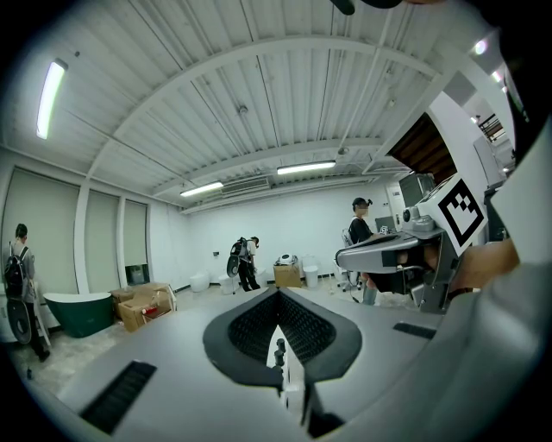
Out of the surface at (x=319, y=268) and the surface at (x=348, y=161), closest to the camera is the surface at (x=348, y=161).
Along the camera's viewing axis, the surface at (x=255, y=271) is 10.8ft out.
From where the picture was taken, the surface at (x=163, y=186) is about 9.0ft away.
